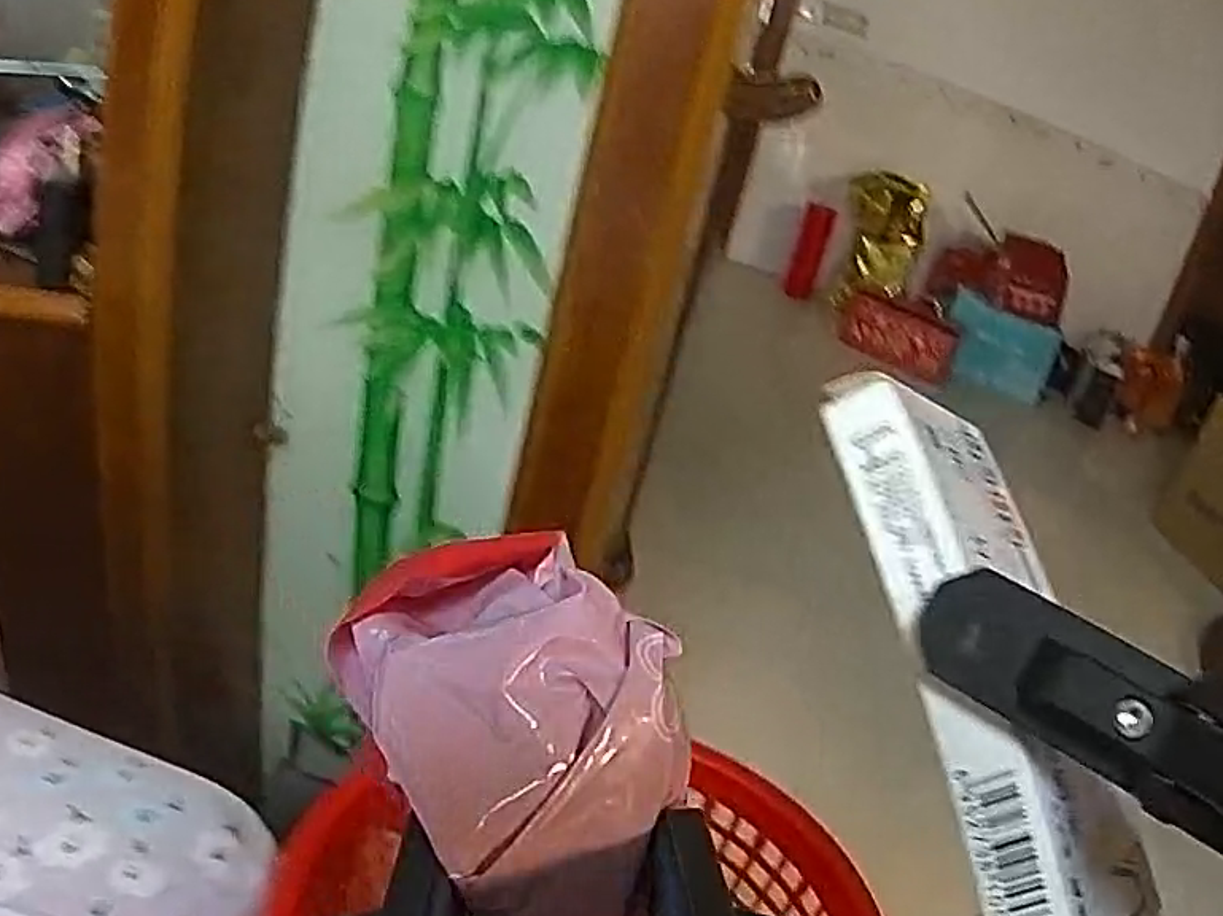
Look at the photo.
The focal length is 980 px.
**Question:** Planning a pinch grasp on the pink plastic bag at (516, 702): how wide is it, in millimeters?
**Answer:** roughly 34 mm

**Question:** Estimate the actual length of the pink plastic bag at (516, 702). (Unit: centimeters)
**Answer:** Roughly 5.1 cm.

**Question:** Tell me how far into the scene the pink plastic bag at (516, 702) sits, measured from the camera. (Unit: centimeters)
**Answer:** Maybe 11.2 cm.

